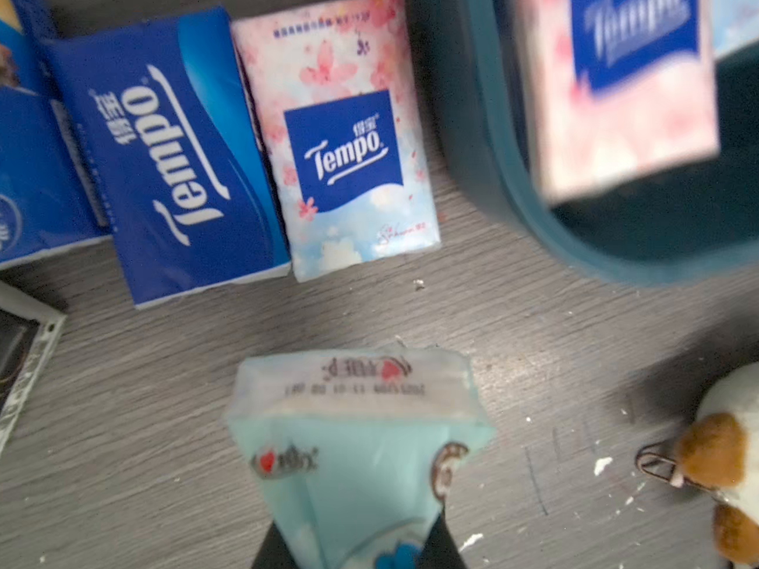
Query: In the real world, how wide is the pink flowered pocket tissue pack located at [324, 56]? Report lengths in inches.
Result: 1.9
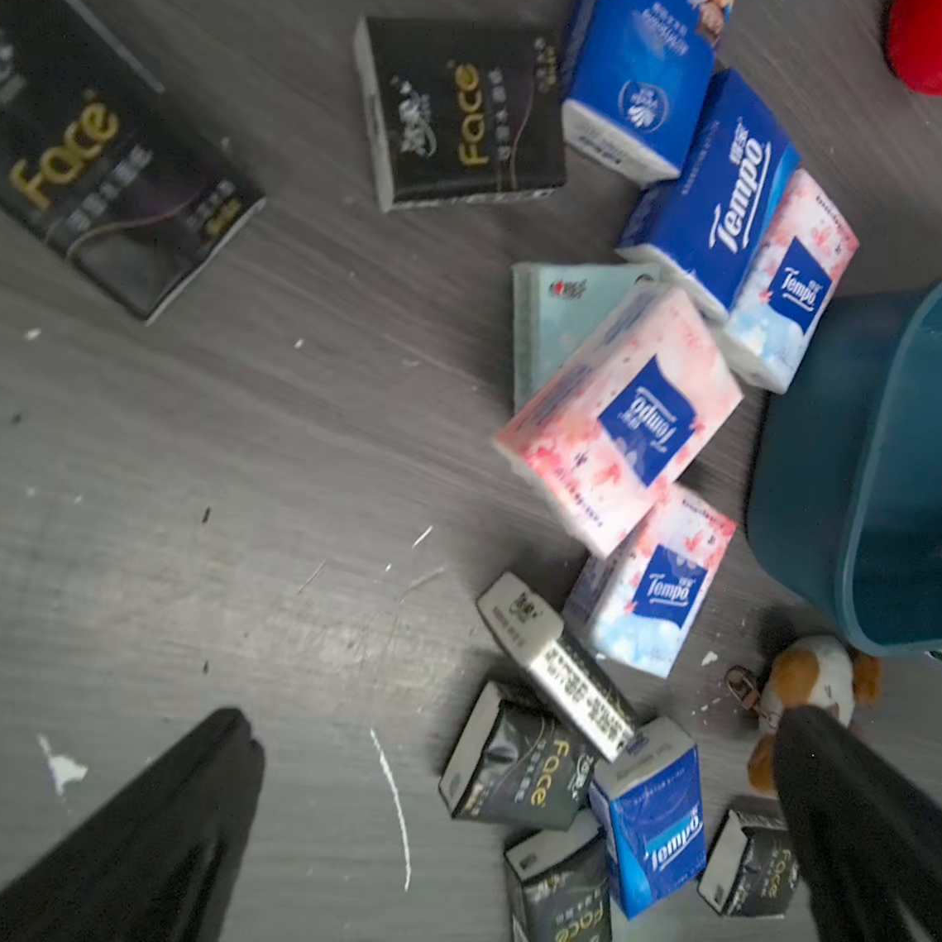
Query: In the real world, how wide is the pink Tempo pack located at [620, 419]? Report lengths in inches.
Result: 2.0
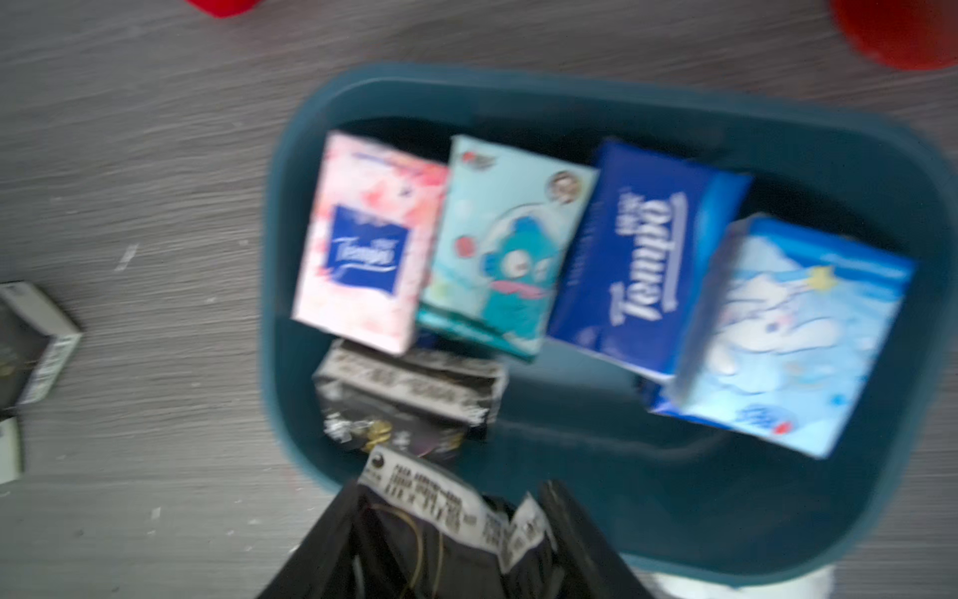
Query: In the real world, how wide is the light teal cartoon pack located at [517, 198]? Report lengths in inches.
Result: 1.9
